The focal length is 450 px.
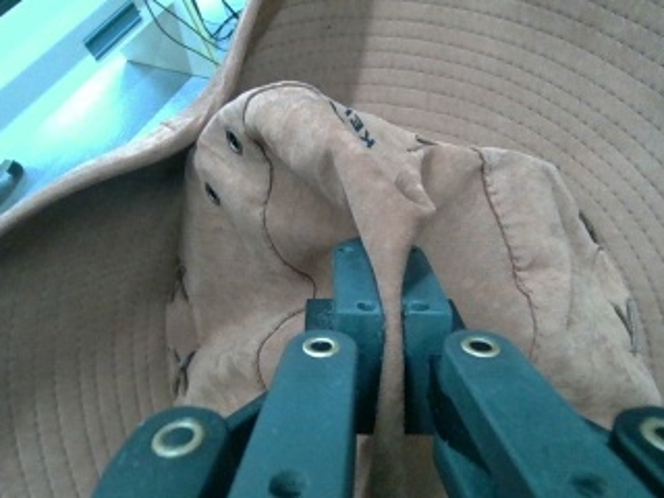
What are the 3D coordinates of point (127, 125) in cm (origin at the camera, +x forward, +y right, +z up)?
(173.7, -79.5, 48.0)

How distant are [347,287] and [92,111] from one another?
207.0 centimetres

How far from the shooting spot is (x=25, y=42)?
1.197m

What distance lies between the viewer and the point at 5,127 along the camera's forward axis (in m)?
1.232

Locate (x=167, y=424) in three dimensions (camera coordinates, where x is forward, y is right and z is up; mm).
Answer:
(58, -22, -23)

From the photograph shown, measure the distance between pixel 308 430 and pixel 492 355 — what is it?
3.1cm

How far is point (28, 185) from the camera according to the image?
1.660m

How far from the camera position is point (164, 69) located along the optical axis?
186.7 centimetres

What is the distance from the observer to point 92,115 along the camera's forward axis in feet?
5.926

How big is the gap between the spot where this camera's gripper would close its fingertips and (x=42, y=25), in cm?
149.0

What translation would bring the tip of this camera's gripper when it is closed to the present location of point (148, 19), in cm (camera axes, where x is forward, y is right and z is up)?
(130.7, -59.4, 73.8)

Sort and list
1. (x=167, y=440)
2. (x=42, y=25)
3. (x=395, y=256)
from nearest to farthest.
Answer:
(x=167, y=440), (x=395, y=256), (x=42, y=25)

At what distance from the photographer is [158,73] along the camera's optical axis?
186.4 cm

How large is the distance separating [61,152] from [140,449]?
6.553 ft

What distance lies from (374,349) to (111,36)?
1584 millimetres

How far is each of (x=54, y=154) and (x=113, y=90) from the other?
1.201ft

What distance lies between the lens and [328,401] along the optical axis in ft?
0.198

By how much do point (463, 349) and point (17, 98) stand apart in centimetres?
152.7

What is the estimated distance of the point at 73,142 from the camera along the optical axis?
1.743 m

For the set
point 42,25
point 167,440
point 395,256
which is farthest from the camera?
point 42,25

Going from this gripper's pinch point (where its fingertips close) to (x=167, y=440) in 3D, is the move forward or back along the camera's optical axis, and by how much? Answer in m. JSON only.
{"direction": "back", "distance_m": 0.056}

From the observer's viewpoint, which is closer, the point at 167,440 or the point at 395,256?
the point at 167,440

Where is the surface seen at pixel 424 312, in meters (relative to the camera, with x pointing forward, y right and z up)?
(0.082, 0.017, -0.012)

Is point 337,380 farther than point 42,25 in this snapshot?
No

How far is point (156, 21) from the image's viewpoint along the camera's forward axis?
4.812 feet
